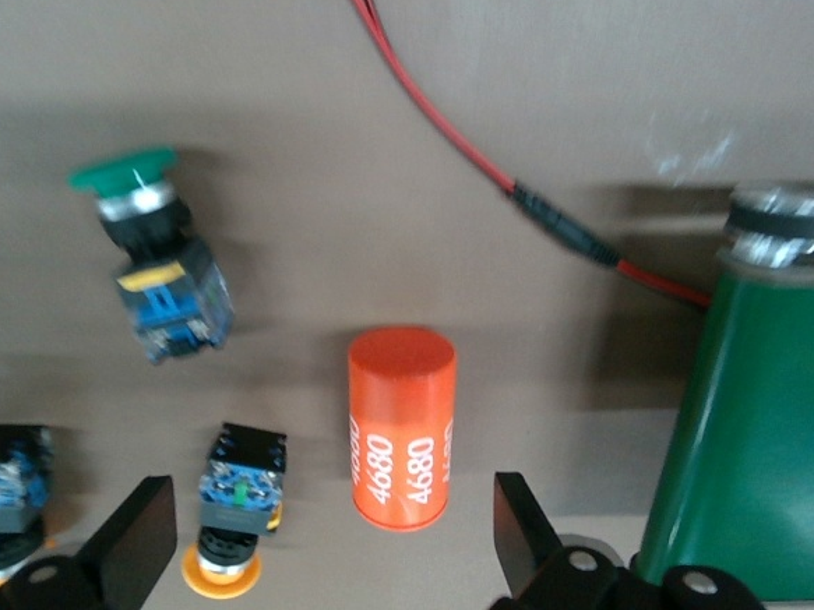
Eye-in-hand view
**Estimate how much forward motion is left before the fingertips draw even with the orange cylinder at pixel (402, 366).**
It's 58 millimetres.

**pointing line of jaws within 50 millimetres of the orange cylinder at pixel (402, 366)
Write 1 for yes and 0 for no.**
1

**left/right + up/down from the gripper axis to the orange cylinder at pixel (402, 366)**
The gripper should go 23 millimetres to the right and 23 millimetres up.

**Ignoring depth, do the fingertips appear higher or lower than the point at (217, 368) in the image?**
In the image, the fingertips appear lower than the point at (217, 368).

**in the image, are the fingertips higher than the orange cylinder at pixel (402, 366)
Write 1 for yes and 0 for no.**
0.

